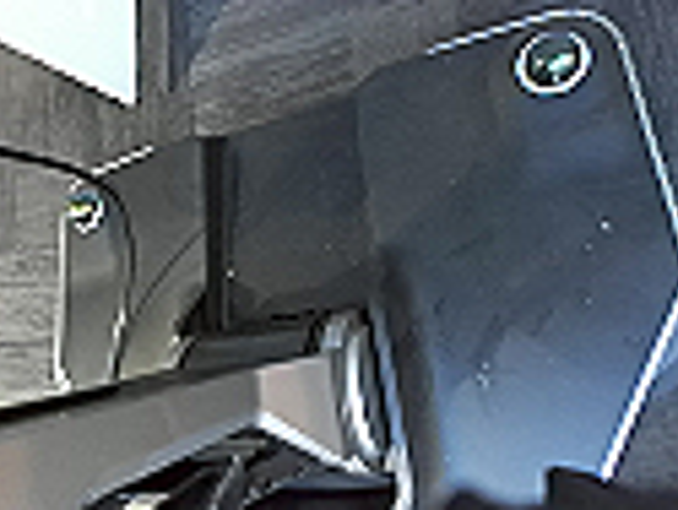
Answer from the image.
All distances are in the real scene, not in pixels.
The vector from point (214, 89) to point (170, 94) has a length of 10 cm.
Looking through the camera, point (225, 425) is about 23 cm away.
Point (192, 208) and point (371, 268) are 22 cm apart.
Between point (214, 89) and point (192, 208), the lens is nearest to point (192, 208).
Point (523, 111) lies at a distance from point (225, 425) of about 35 cm.
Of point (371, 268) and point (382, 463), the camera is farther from point (371, 268).
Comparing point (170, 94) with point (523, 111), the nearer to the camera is point (523, 111).
